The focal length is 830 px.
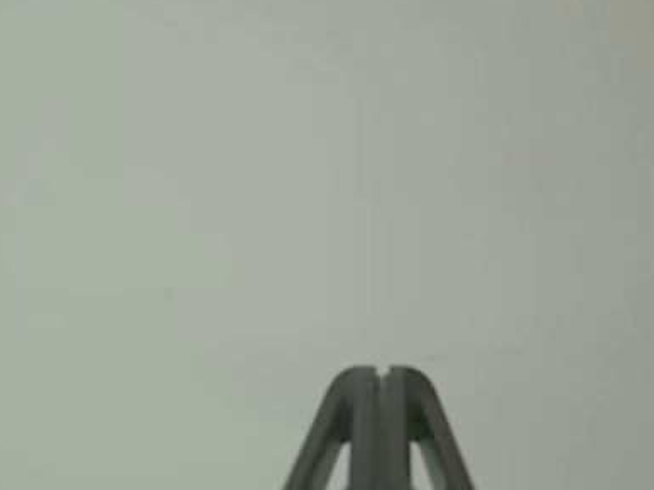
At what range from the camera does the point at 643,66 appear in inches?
25.20

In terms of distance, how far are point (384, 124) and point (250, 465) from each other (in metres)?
0.359

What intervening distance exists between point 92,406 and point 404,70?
0.413 meters

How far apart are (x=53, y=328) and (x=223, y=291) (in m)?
0.153

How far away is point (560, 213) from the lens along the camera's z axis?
2.265 ft

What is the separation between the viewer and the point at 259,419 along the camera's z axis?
77.5 centimetres

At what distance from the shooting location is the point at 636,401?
30.32 inches

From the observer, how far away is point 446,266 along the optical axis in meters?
0.710

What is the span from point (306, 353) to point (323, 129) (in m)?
0.207

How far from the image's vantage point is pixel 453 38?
632 mm

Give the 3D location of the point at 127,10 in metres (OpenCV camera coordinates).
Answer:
(-0.142, -0.166, 0.625)

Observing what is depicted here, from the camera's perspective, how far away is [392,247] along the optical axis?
70.2cm

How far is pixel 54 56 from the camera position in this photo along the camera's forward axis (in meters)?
0.639

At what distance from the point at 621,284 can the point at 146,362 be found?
16.91 inches

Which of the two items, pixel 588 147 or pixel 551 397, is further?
pixel 551 397

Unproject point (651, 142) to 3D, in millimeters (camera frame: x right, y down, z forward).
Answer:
(262, -83, 664)

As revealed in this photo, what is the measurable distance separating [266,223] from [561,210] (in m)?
0.247

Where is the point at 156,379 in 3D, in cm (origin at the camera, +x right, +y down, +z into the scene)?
(-15.6, 12.2, 75.6)

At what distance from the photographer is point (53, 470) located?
0.797m
